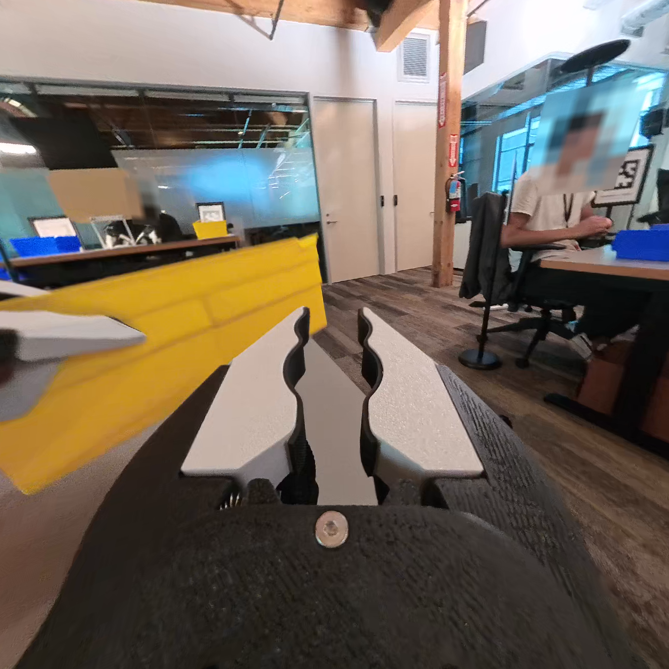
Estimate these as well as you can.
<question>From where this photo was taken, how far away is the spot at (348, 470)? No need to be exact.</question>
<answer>About 29 centimeters.</answer>
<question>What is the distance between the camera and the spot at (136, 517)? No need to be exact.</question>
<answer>About 6 centimeters.</answer>
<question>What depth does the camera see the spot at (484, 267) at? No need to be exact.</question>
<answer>About 173 centimeters.</answer>
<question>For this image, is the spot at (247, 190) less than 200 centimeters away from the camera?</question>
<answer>No.</answer>
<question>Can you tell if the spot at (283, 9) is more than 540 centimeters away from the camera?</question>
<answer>No.</answer>
